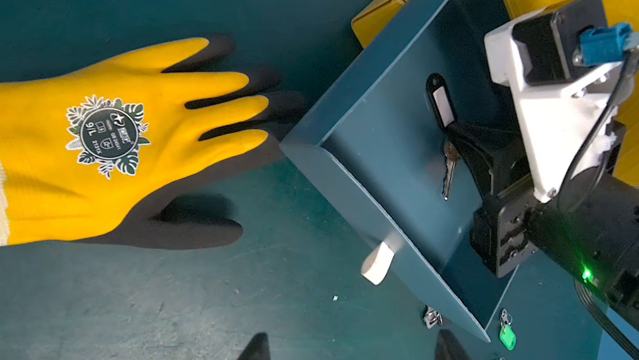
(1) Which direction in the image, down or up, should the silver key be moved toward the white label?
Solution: Up
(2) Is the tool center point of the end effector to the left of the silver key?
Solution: Yes
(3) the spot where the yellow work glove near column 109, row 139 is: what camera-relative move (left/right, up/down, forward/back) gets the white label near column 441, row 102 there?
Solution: Left 20.5cm / down 2.5cm / back 7.0cm
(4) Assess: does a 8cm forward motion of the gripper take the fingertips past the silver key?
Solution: No
